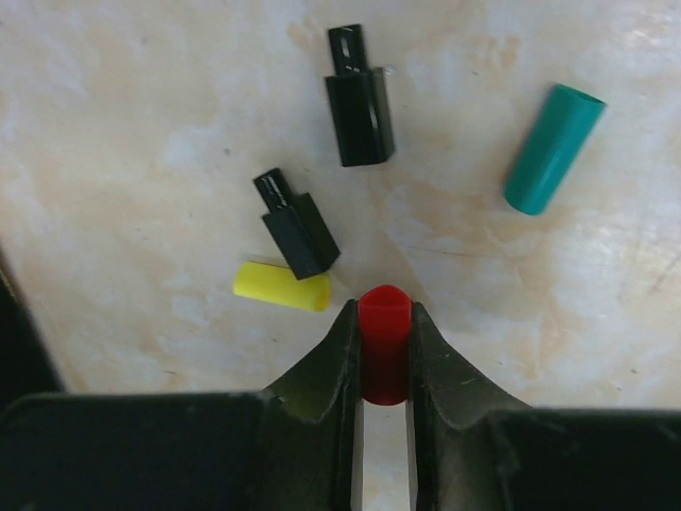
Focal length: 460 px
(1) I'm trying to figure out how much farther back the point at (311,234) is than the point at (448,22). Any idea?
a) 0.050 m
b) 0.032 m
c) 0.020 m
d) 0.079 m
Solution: b
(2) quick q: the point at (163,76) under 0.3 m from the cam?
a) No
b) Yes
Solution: b
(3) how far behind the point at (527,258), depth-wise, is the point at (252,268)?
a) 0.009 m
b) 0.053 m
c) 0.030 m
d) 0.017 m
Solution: c
